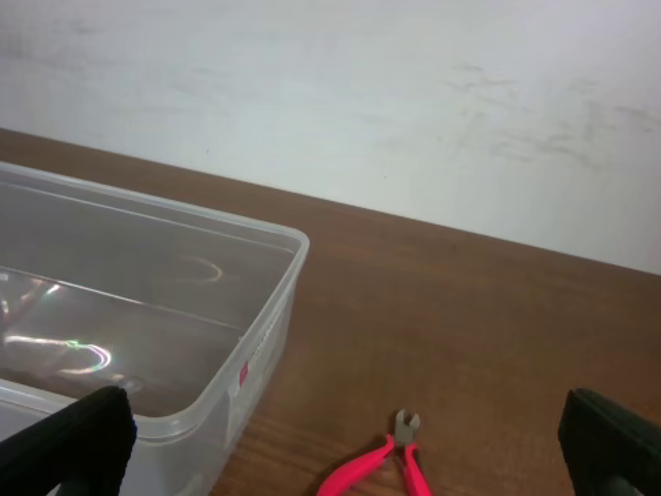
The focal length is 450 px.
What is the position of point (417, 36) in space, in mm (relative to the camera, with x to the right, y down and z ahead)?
(108, -259, 541)

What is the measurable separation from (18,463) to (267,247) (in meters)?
0.271

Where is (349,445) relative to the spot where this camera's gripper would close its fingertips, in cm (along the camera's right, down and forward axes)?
(0.9, 9.5, 19.8)

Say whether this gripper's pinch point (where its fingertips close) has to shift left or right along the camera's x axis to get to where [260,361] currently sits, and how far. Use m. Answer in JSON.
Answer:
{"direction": "left", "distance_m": 0.047}

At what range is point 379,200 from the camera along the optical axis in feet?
2.104

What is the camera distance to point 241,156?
0.663 metres

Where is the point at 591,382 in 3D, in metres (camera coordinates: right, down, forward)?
(0.226, 0.116, 0.376)

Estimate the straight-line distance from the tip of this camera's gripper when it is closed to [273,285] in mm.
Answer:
257

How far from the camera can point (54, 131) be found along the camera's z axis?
2.368ft

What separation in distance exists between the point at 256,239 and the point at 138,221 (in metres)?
0.100

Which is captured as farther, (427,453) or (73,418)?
(427,453)

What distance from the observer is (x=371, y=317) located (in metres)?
0.420

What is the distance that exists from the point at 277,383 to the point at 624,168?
1.651ft

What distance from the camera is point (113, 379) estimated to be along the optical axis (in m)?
0.319

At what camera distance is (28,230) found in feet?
1.269

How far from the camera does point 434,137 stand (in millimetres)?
586

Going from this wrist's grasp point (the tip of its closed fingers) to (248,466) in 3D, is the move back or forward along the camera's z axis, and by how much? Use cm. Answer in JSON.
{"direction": "forward", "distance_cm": 17.8}

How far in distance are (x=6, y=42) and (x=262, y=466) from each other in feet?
2.440

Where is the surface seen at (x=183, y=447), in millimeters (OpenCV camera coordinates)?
(-66, 90, 203)

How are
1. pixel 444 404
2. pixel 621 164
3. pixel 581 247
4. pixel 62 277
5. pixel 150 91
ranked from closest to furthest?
pixel 444 404, pixel 62 277, pixel 621 164, pixel 581 247, pixel 150 91

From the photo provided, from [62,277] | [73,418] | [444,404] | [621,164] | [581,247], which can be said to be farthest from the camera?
[581,247]

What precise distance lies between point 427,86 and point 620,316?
0.352 metres

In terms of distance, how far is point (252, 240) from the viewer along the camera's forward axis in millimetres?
335

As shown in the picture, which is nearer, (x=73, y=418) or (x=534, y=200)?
(x=73, y=418)

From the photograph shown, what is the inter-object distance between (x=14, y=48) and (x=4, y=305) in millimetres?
506

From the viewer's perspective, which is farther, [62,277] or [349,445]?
[62,277]

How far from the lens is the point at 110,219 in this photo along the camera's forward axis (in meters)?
0.361
